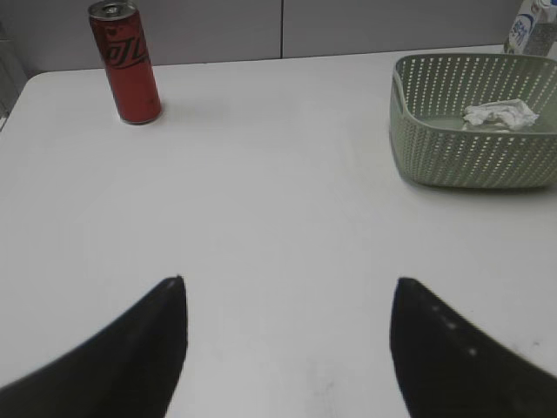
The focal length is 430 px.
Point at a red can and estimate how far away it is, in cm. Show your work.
Pixel: (124, 61)
Endpoints: (104, 68), (148, 54)
Apparent span = sqrt((148 - 104)**2 + (68 - 54)**2) = 46 px
Physical span ~ 5.2 cm
Depth = focal length * physical span / apparent span = 430 * 5.2 / 46 = 48.6 cm
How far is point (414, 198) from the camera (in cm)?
46.1
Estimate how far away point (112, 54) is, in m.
0.474
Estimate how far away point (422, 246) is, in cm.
41.4
